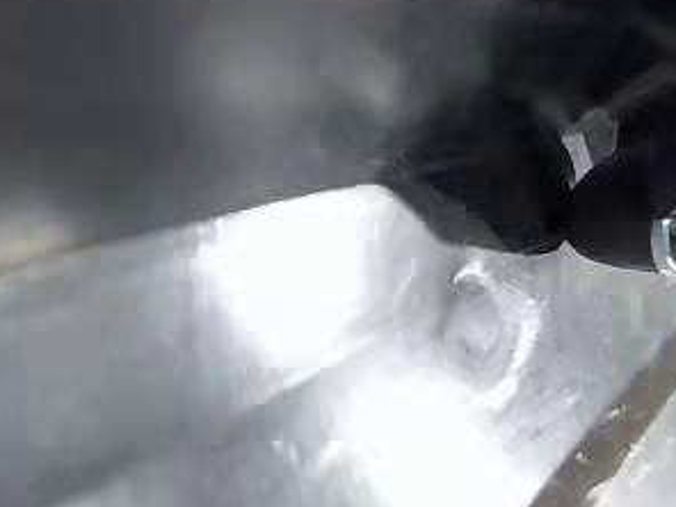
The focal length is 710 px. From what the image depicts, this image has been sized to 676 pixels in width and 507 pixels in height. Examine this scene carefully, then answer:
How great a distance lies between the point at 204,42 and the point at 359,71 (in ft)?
0.065

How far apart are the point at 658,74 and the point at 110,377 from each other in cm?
7.8

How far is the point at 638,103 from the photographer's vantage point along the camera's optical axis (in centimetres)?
10.2

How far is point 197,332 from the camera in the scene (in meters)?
0.086

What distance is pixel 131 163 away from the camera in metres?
0.069

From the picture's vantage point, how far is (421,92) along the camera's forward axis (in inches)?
3.36

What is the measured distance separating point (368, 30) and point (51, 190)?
0.034 meters

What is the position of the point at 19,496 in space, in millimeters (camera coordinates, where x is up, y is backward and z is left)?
(-24, -69, 31)

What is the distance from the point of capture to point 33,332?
0.076m

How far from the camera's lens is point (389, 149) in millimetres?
93

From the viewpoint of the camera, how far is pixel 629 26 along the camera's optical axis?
8.9 cm

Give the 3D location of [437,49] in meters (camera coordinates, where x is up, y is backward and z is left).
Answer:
(0.022, -0.080, -0.011)

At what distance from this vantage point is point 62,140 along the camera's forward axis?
0.205 feet

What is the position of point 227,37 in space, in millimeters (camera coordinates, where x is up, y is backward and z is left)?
(18, -63, 9)

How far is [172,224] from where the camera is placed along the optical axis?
83 millimetres
